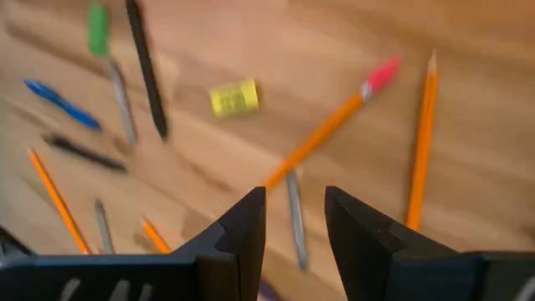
For the long orange pencil at <34, 158> versus the green eraser at <97, 43> in the camera frame, the vertical direction is down.
Horizontal direction the green eraser at <97, 43> must be moved in the image to align with the gripper: right.
On the horizontal axis of the image, the gripper is positioned relative to the long orange pencil at <34, 158> on the right.
